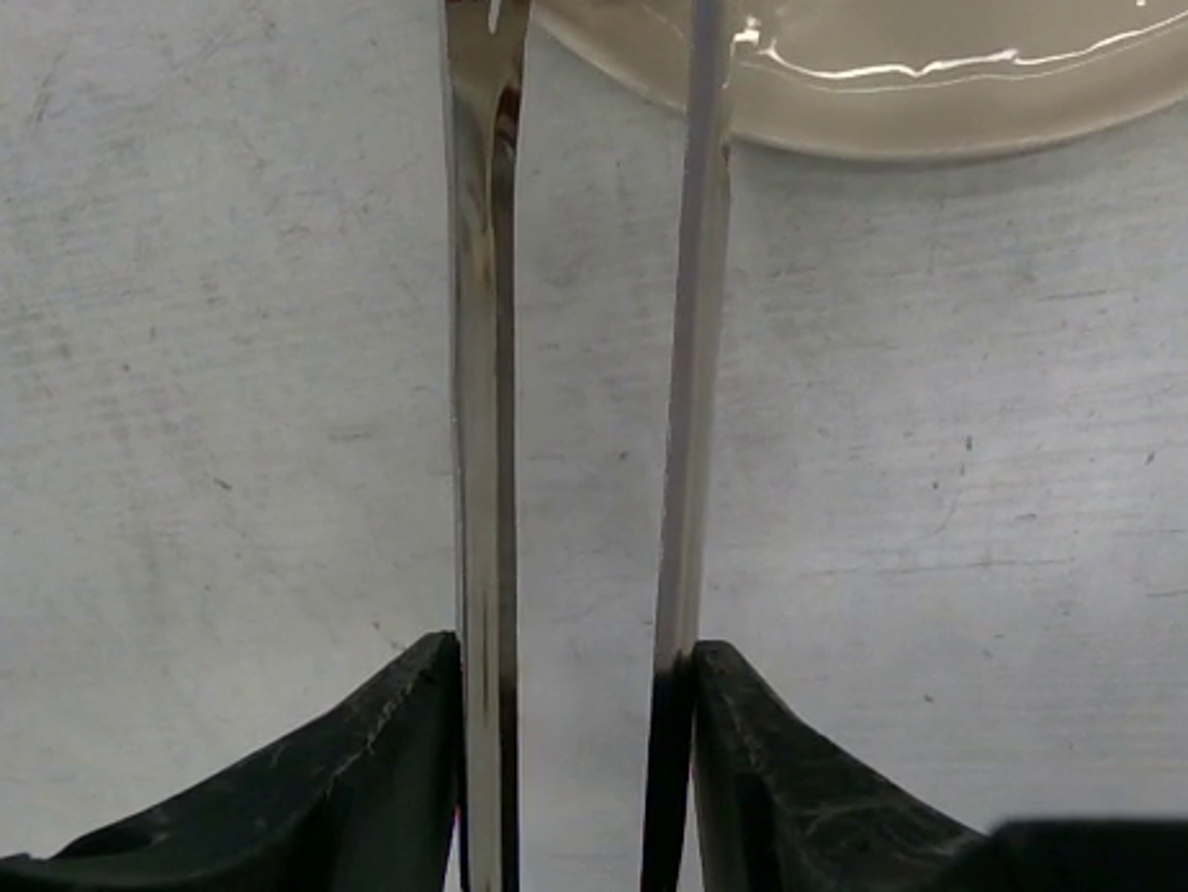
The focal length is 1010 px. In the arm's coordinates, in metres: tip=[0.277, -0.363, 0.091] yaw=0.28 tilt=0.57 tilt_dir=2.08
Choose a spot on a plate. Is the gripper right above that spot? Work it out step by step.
Plate: at (909, 37)
Where the gripper would land: (643, 508)
Offset right in the picture ≈ 0.047 m
Offset up in the picture ≈ 0.092 m
Picture right, in the arm's axes = (cos(yaw), sin(yaw)) = (cos(0.28), sin(0.28)) = (0.961, 0.276)
Picture up, in the arm's axes = (-sin(yaw), cos(yaw)) = (-0.276, 0.961)
Move = offset right * picture right + offset up * picture up = 0.047 * (0.961, 0.276) + 0.092 * (-0.276, 0.961) = (0.020, 0.101) m
Goal = tip + move = (0.277, -0.363) + (0.020, 0.101) = (0.297, -0.262) m
Length of the move = sqrt(0.020^2 + 0.101^2) = 0.103 m
Lined up (within 0.02 m)? 0.103 >= 0.02, so no
